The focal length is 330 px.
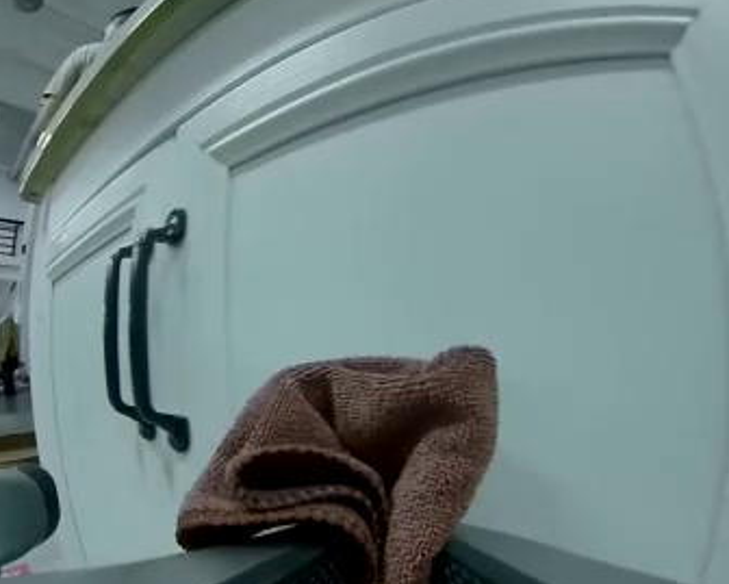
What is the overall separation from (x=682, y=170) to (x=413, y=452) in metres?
0.119

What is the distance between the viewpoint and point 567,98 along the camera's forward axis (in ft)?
0.313

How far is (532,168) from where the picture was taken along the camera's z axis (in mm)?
97

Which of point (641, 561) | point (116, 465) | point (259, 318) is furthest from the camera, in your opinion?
point (116, 465)

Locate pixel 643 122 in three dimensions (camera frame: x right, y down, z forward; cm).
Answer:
(8.7, -6.0, 8.2)

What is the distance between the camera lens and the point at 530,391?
0.087 meters

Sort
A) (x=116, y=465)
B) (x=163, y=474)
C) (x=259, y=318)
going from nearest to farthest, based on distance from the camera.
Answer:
1. (x=259, y=318)
2. (x=163, y=474)
3. (x=116, y=465)

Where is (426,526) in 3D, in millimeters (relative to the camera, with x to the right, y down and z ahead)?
(15, 58, 67)

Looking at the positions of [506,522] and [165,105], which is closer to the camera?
[506,522]

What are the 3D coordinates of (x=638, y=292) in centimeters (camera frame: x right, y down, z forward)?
(7.8, -0.3, 7.7)

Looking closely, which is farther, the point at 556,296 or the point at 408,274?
the point at 408,274

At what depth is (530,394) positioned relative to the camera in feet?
0.284

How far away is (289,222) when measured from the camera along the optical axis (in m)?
0.139

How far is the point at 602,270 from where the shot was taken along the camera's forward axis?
8.3 centimetres

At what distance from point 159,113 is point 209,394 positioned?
0.200m

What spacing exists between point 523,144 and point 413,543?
0.408 feet

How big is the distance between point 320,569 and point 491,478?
58 millimetres

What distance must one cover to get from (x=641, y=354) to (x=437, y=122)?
10.3cm

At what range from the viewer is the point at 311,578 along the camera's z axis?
0.060m

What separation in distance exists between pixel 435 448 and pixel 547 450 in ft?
0.125

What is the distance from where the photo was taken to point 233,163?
0.162 meters

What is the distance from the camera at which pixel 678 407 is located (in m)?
0.065
